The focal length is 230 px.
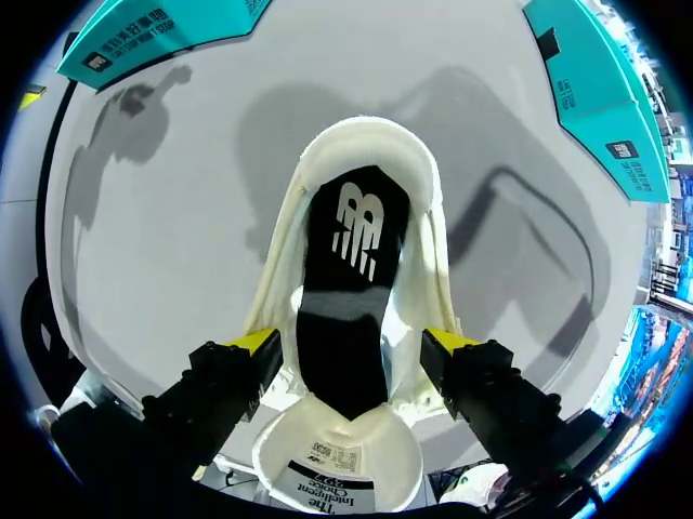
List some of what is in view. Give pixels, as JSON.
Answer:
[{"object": "white shoe", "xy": [364, 161]}, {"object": "black insole", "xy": [351, 281]}]

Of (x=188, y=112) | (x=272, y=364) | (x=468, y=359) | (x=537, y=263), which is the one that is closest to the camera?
(x=468, y=359)

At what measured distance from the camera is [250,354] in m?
0.076

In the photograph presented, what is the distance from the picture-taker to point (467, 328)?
0.668ft

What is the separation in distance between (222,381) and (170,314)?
0.680 feet

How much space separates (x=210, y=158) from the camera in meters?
0.171

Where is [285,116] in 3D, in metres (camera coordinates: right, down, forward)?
(-0.057, -0.115, 0.170)

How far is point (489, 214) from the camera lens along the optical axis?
0.189 metres

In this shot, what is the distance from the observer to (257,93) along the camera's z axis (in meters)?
0.165

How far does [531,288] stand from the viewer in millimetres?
203

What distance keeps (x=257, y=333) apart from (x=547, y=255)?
29.5 cm

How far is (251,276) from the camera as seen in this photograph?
187mm

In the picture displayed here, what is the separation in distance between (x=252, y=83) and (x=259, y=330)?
213 millimetres

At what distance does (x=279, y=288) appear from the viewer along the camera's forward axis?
106mm

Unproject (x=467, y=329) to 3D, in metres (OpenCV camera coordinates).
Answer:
(0.118, 0.082, 0.204)

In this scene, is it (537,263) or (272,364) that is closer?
(272,364)

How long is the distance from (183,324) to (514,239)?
1.188 ft

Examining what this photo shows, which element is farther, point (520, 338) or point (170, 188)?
point (520, 338)
